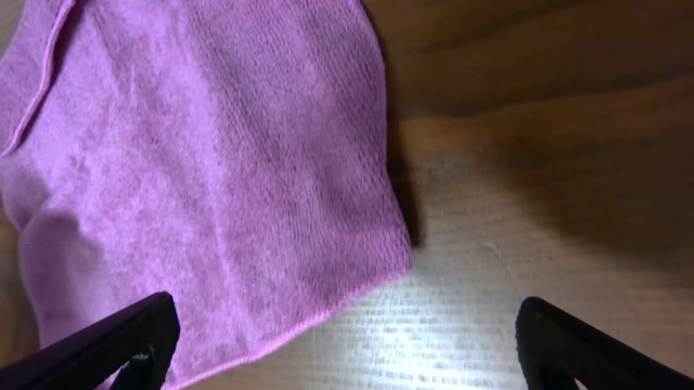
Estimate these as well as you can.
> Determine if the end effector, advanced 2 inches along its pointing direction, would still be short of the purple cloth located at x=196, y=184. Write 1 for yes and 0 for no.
1
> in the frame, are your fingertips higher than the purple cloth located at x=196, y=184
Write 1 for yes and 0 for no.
0
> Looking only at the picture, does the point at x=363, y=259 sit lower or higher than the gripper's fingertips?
higher
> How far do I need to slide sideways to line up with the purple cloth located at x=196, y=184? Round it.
8 centimetres left
